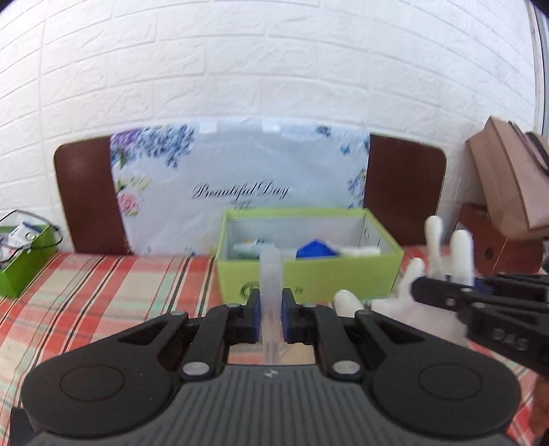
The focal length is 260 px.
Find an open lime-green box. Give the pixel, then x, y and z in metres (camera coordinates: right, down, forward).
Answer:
[308, 274], at (0.054, 0.059, 0.353)

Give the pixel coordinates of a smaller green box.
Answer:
(24, 254)

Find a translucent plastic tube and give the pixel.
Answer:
(270, 274)

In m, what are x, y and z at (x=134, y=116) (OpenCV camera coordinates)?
(-0.251, -0.215, 0.389)

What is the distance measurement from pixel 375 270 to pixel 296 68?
0.366 meters

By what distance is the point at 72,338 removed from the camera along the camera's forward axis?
276 millimetres

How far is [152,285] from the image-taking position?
1.335ft

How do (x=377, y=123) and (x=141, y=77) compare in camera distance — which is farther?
(x=377, y=123)

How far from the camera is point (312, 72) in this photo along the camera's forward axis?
387 mm

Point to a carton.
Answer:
(507, 191)

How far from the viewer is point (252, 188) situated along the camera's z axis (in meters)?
0.454

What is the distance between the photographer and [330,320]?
94 millimetres

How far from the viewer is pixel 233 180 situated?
17.46 inches

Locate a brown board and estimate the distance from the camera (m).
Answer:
[405,185], 0.480 m

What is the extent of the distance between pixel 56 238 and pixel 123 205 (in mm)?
256

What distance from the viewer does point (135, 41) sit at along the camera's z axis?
0.319 meters

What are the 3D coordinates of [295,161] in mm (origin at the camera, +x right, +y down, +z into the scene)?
(45, -125, 439)

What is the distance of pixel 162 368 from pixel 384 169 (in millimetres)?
504

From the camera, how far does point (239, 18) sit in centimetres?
32.6

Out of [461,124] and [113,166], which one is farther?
[461,124]

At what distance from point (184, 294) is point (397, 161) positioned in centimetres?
47.0

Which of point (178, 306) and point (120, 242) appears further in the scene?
point (120, 242)
